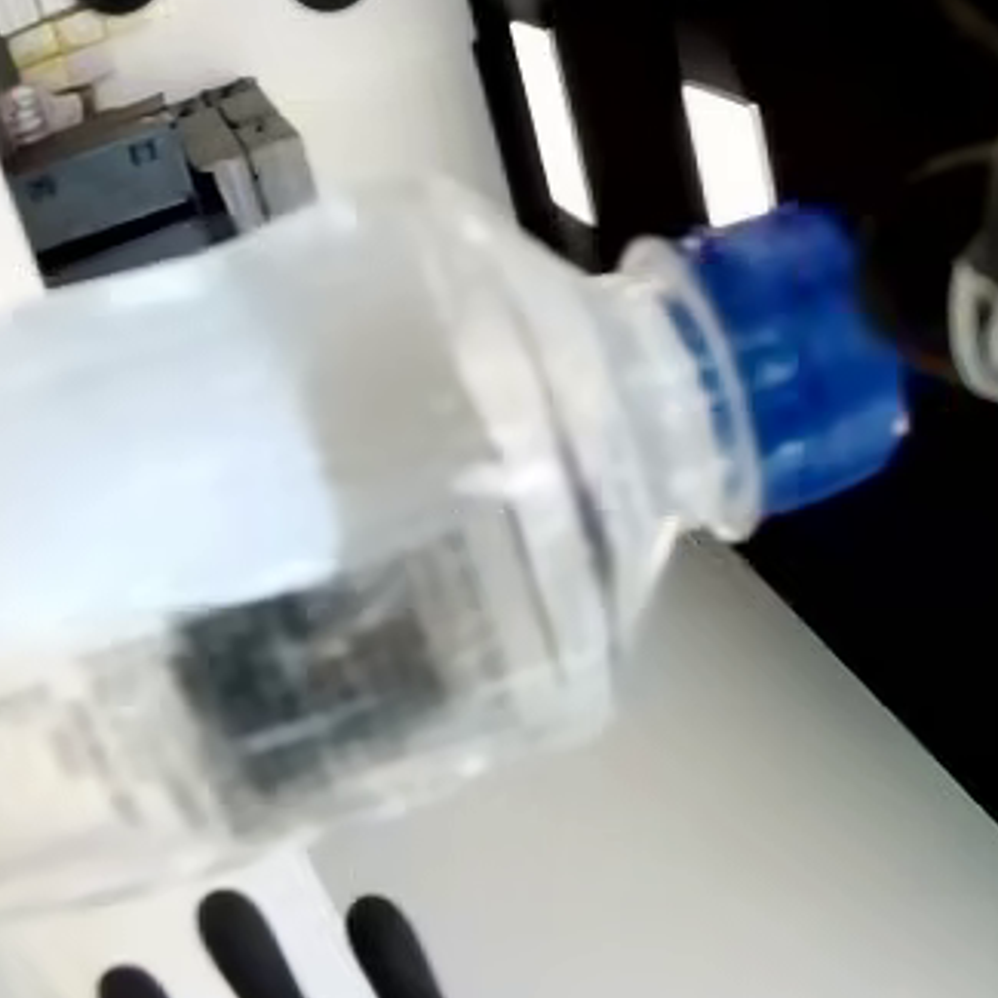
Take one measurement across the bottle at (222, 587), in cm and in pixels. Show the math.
Real size ≈ 5.2 cm
Edges: (120, 276), (304, 833)
Size in the image = √((304 - 120)² + (833 - 276)²) = 587 px
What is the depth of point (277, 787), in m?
0.101
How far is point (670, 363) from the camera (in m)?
0.115
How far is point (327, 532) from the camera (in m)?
0.098
